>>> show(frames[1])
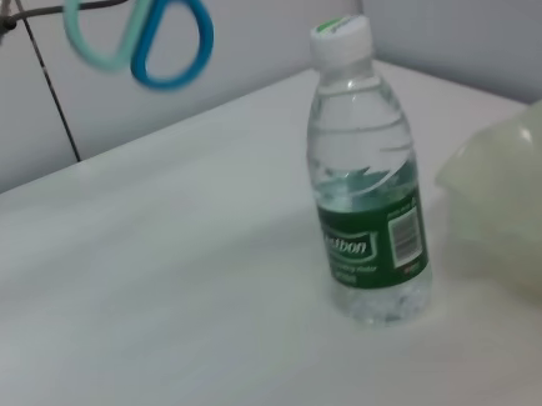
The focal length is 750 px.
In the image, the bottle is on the right.
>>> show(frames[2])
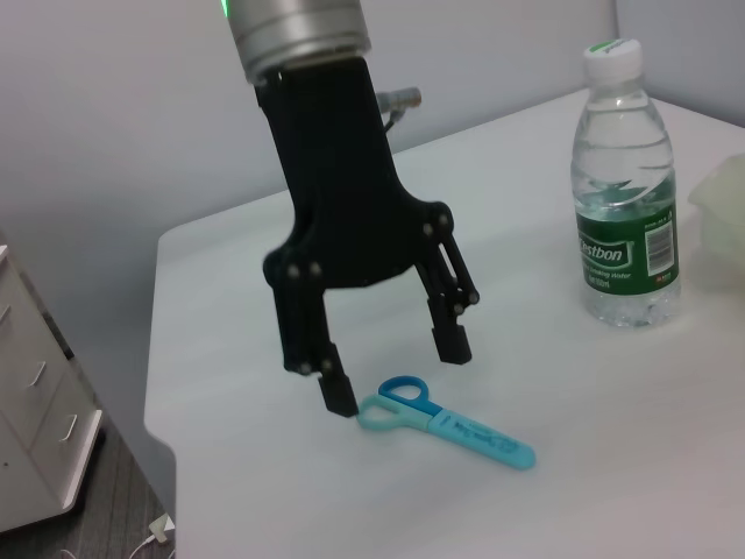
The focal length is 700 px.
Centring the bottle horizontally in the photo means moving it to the left.
